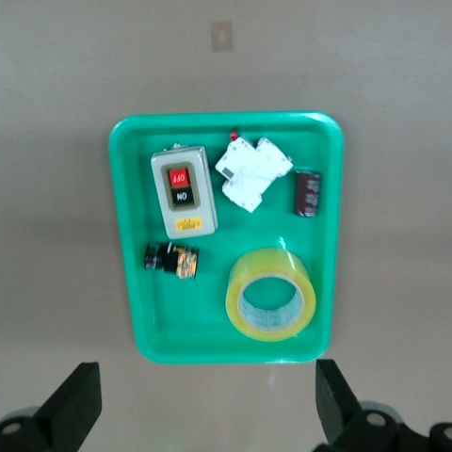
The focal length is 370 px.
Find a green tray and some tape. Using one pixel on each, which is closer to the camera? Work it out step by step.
Green tray: at (183, 325), depth ≈ 52.0 cm
Tape: at (270, 325), depth ≈ 47.2 cm
Depths: 47.2 < 52.0
Answer: tape
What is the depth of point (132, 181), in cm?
43.3
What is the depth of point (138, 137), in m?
0.43
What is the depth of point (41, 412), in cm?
11.5
